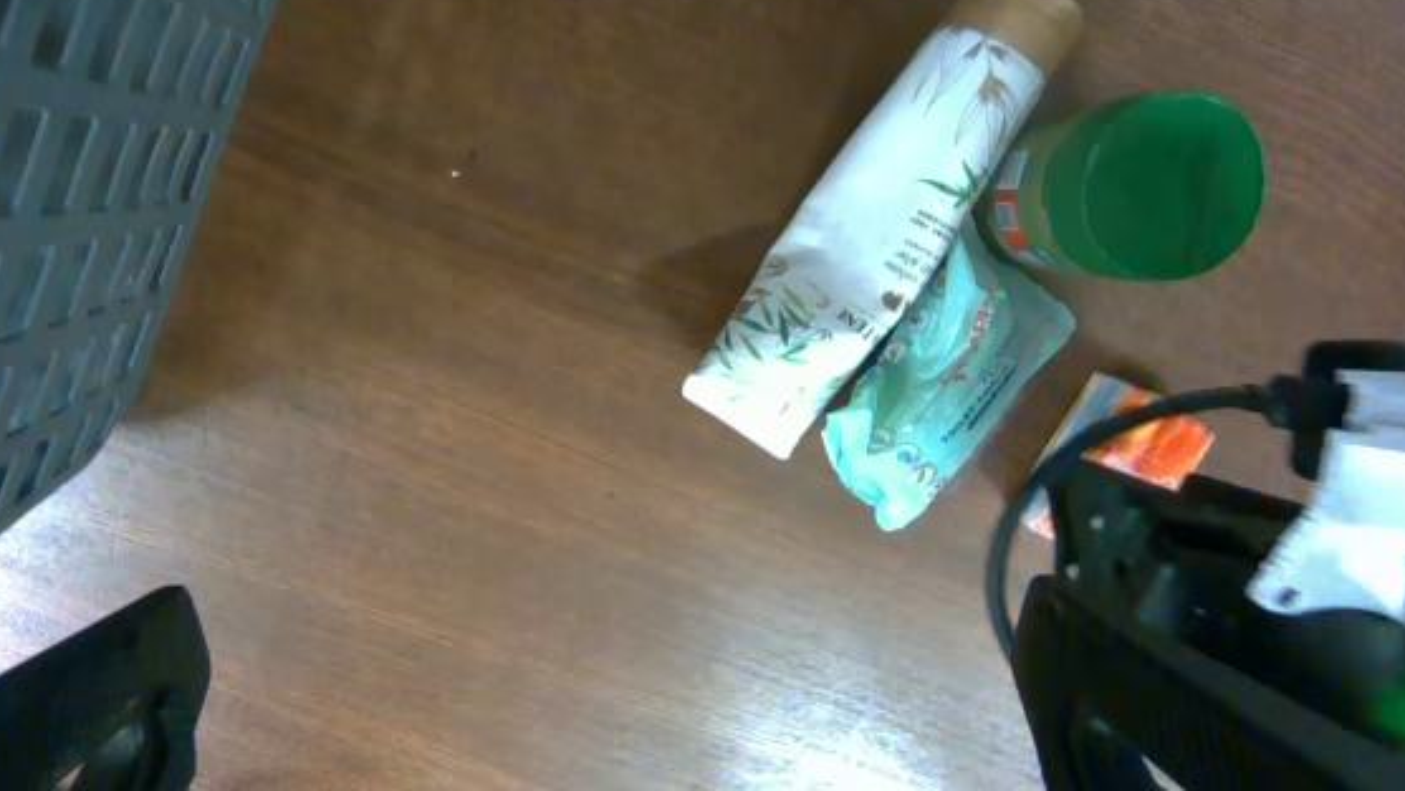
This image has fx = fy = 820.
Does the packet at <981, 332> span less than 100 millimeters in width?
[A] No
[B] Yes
B

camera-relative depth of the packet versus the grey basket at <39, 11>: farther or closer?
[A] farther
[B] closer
A

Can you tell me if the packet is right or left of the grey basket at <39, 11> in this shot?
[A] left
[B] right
B

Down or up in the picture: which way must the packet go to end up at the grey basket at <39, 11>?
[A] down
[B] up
B

